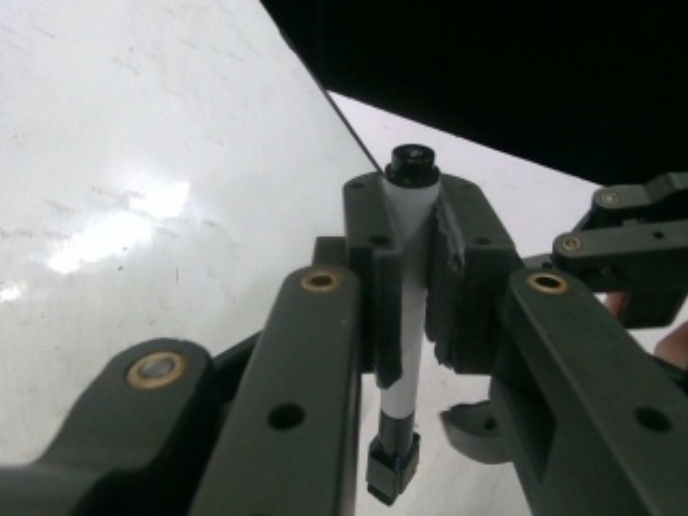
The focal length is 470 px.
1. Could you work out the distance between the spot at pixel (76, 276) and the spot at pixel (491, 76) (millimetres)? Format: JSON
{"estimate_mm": 645}
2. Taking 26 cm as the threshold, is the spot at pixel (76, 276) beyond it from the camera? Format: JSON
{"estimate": false}
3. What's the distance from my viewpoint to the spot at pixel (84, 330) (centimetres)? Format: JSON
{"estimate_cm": 16.2}
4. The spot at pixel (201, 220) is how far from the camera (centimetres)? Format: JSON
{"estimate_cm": 19.8}
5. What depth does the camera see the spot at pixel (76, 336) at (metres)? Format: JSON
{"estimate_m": 0.160}
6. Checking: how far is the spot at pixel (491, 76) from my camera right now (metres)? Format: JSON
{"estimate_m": 0.663}
